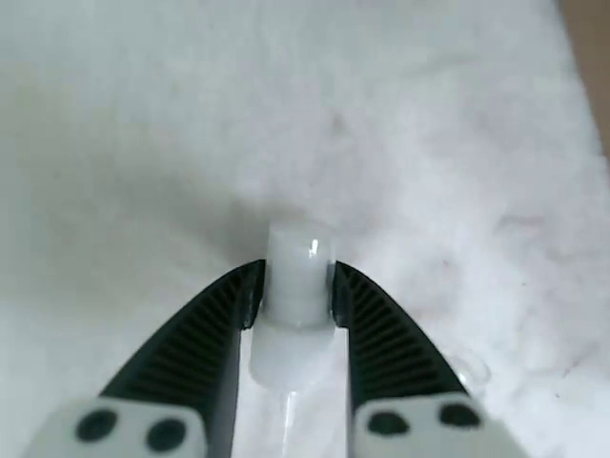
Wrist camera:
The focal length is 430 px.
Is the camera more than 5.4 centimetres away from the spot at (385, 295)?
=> yes
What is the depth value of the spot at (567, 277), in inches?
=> Estimated at 5.8 inches.
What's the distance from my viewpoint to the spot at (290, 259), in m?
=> Roughly 0.131 metres.
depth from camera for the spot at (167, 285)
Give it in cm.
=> About 14.9 centimetres from the camera.
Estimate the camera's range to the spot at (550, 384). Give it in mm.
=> Somewhere near 160 millimetres.
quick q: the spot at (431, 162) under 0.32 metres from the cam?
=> yes
